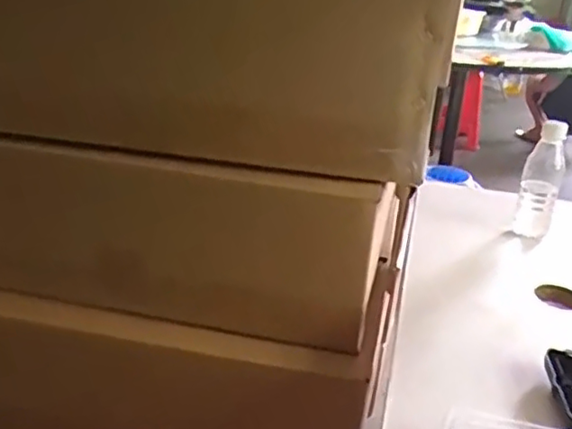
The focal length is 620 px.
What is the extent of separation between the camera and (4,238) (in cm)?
95.6

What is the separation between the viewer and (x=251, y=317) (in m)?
0.80

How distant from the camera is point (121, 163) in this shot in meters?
0.76

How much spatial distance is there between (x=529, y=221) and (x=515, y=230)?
0.091 ft

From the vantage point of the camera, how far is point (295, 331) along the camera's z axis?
77.9cm

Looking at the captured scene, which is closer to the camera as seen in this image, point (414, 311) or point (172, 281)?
point (414, 311)

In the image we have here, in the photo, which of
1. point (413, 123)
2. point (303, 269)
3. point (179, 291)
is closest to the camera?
point (413, 123)

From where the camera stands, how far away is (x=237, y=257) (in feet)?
2.49

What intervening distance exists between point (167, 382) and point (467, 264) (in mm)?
426

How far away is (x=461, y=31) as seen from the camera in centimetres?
234.7

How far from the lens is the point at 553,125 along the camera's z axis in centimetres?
81.5

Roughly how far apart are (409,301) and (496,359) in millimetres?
124

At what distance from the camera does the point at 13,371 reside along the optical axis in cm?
90.9

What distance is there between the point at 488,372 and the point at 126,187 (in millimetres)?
494

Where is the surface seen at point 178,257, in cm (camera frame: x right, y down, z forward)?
(-13.7, 5.5, 79.1)

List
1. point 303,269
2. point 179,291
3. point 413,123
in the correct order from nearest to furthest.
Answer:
point 413,123 < point 303,269 < point 179,291

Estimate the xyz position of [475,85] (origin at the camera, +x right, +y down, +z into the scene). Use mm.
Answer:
(839, -573, 2726)

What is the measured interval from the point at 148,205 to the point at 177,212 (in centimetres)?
5.2

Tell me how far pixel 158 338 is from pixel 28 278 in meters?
0.30

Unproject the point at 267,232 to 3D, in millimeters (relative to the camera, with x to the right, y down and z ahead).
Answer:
(-21, 22, 722)

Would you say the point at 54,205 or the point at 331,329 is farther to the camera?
the point at 54,205

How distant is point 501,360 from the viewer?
24.67 inches

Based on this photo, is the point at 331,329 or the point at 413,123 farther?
the point at 331,329
